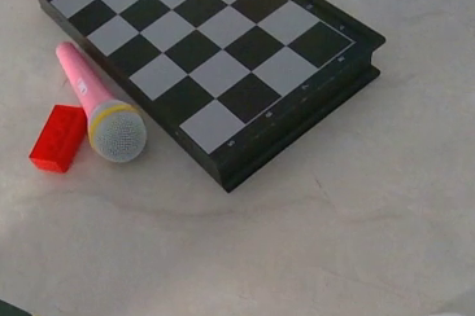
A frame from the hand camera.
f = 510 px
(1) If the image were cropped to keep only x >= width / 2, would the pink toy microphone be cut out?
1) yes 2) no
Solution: 1
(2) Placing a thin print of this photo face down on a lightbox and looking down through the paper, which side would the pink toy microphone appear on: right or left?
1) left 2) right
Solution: 2
